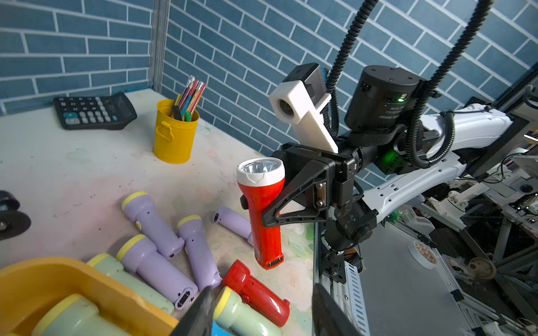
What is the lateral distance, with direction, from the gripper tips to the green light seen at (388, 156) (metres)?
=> 0.171 metres right
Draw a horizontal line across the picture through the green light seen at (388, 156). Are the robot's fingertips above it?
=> no
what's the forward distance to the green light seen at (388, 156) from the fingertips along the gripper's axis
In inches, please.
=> 7.1 inches
